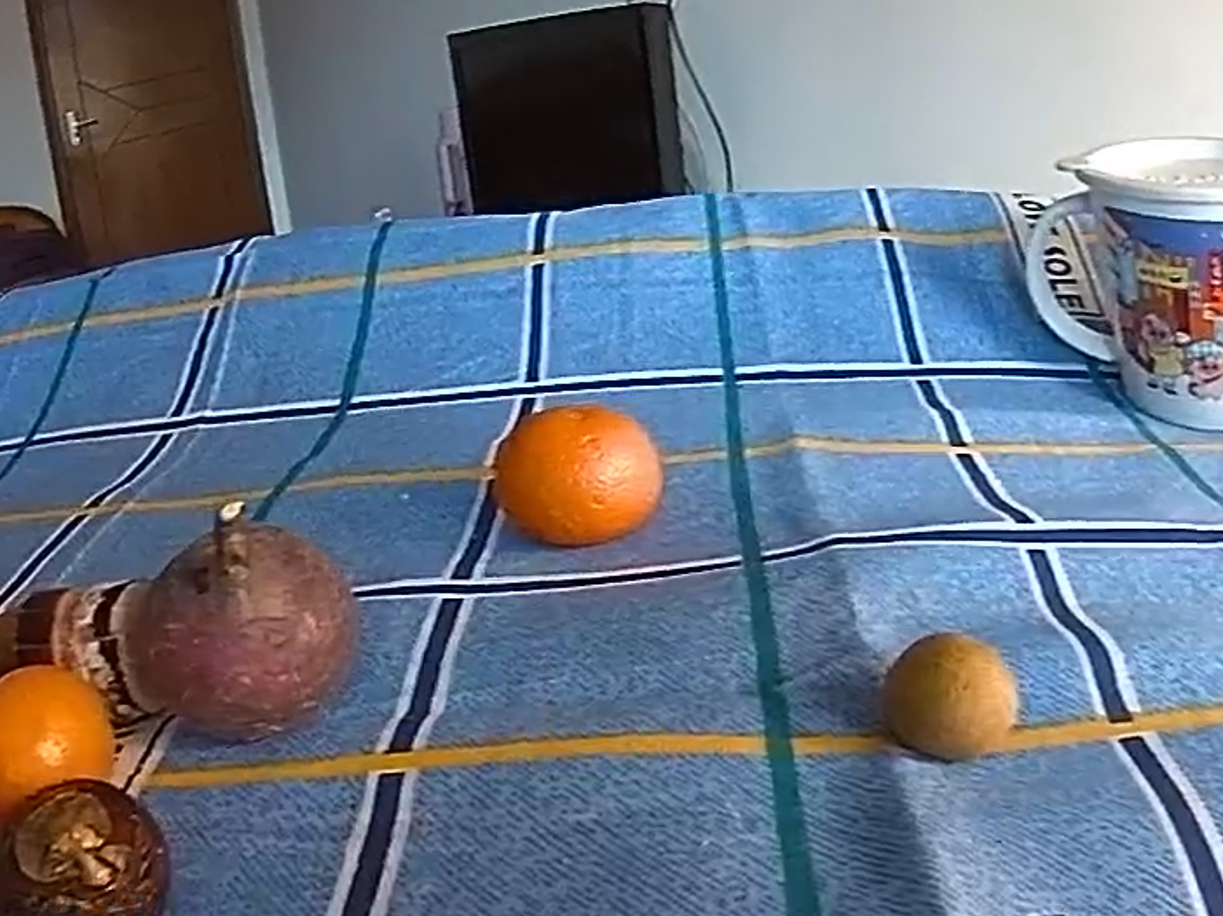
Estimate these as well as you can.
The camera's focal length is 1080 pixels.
Query: How wide should I open the fingers to get around the tangerine located at x=576, y=473?
Result: 48 mm
Query: Tell me how far into the scene the tangerine located at x=576, y=473 sits, measured from the camera.
Result: 292 mm
Query: Estimate depth: the small brown fruit located at x=951, y=697.
Result: 197 mm
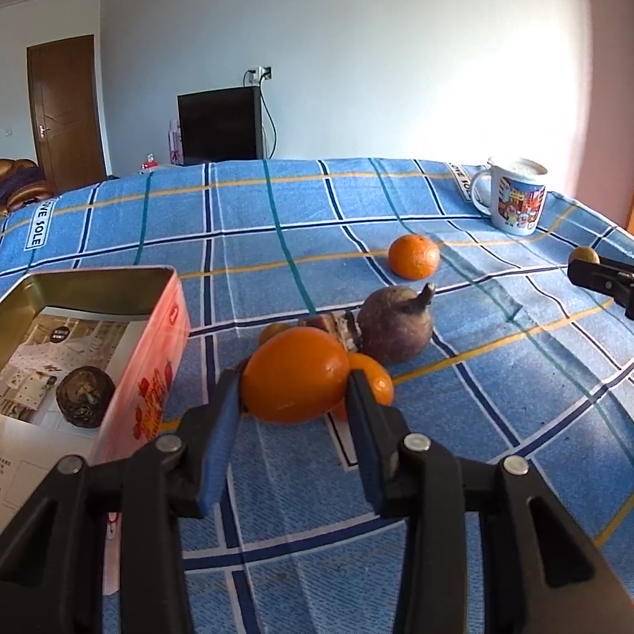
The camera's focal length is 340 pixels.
Query: How wide should I open the fingers to get around the orange located at x=294, y=376?
Result: 37 mm
Query: Tell me how far into the scene the open tin located at x=148, y=336 sits, measured from the camera.
Result: 162 mm
Query: Estimate depth: the orange located at x=294, y=376.
Result: 111 mm
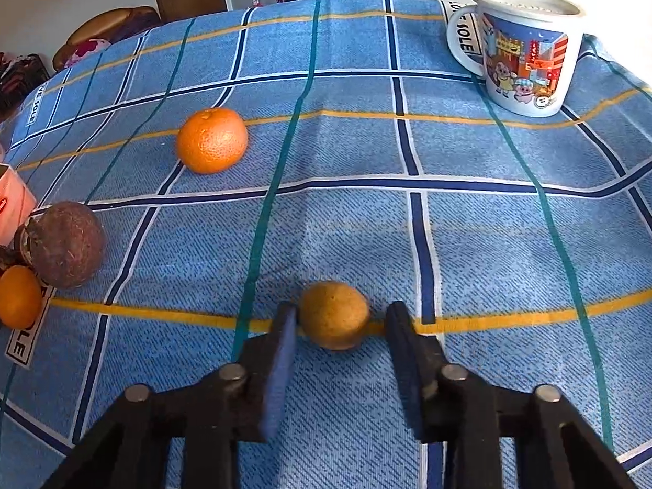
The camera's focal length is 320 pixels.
Query: How wide should I open the fingers to get around the small tan fruit located at x=334, y=313?
Result: 26 mm
Query: Tell me how far into the scene the blue checked cloth located at x=493, y=234 sits, measured from the camera.
Result: 148 mm
Query: Estimate depth: the small tan fruit located at x=334, y=313.
Result: 109 mm
